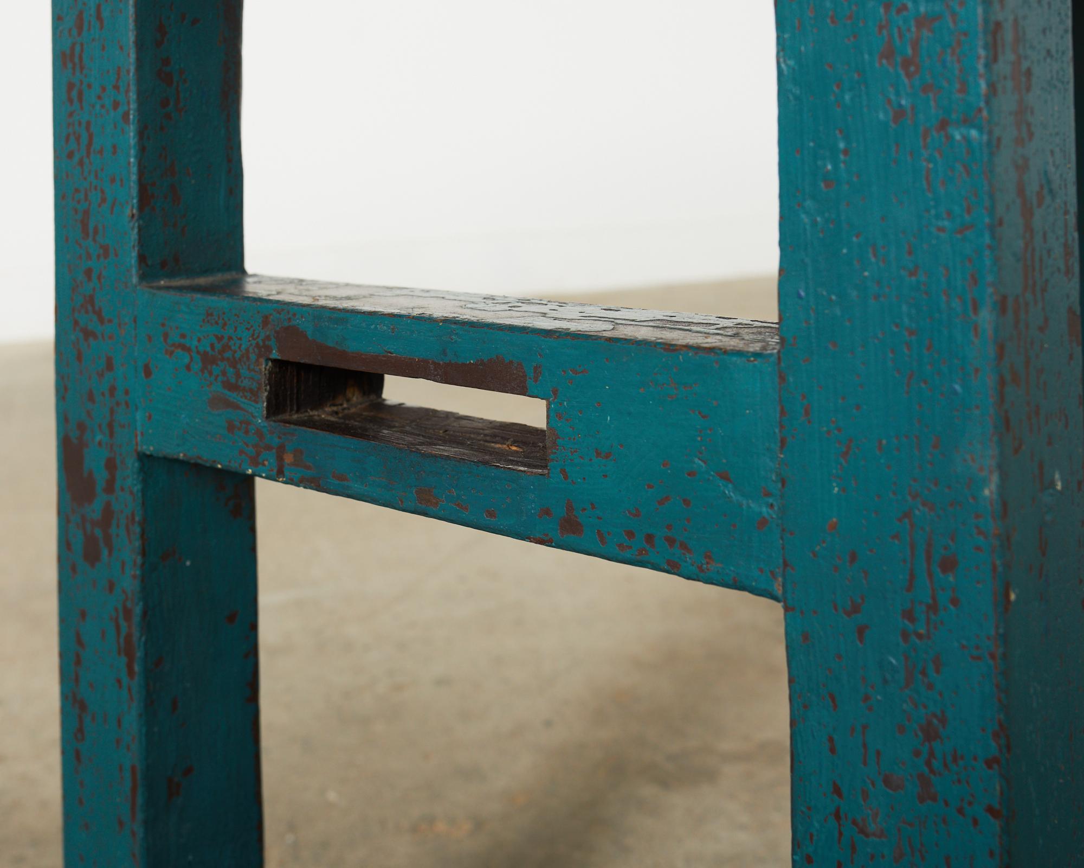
depth of the rectangular cut-out joint - 85.4 cm
depth of point (x=776, y=579) - 69.7 cm
depth of point (x=875, y=295) - 65.6 cm
depth of point (x=934, y=397) - 64.9 cm
depth of point (x=759, y=524) - 69.9 cm
point (x=875, y=295) ↔ the rectangular cut-out joint near (x=394, y=417) distance - 27.3 cm
point (x=934, y=397) distance from point (x=759, y=524) - 8.7 cm
